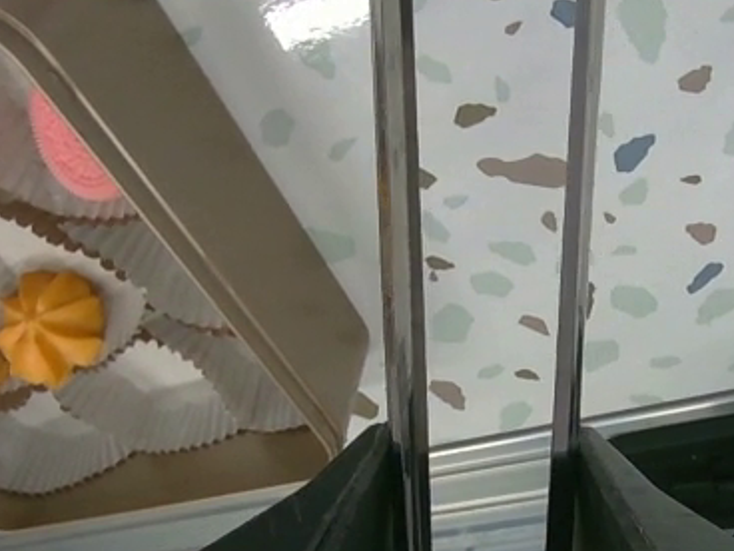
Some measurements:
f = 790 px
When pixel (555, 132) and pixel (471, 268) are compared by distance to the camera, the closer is pixel (555, 132).
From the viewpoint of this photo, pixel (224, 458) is 327 millimetres away.
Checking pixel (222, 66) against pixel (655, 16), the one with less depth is pixel (655, 16).
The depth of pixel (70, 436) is 367 millimetres.
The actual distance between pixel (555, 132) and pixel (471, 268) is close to 62 millimetres.
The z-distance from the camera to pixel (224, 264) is 240 millimetres.
